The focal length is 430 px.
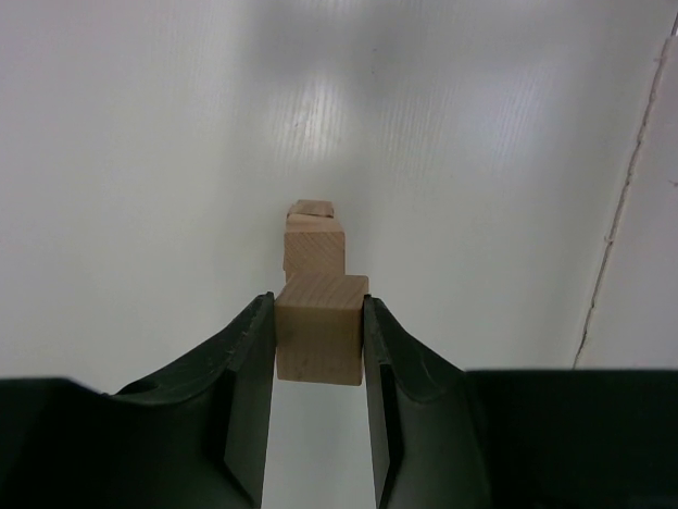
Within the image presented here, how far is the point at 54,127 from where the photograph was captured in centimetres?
35.7

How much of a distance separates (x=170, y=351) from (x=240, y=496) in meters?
0.345

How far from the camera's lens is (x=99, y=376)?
1.328 ft

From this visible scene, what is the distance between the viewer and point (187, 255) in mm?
385

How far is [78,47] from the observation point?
0.345 m

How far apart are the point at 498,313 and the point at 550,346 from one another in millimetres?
66

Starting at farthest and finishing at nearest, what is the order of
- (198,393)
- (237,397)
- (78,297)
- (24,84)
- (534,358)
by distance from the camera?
(534,358) → (78,297) → (24,84) → (237,397) → (198,393)

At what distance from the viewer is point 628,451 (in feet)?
0.098

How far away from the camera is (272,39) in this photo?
35.1cm

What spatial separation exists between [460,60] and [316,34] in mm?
124

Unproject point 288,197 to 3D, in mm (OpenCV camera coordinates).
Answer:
(-45, -51, 379)

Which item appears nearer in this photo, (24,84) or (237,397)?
(237,397)

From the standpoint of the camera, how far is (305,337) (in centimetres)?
14.1

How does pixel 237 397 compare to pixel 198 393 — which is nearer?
pixel 198 393

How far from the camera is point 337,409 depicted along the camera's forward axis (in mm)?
423

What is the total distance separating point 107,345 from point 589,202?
0.471m

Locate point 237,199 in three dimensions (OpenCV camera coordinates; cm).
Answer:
(-9.0, -4.9, 37.7)

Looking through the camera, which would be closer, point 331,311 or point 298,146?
point 331,311

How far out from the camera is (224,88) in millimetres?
357

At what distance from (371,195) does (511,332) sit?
0.634ft

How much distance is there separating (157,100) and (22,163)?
129 mm

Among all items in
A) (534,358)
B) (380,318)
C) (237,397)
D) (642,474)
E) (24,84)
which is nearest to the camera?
(642,474)

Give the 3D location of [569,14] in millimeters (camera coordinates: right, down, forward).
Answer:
(197, -204, 358)
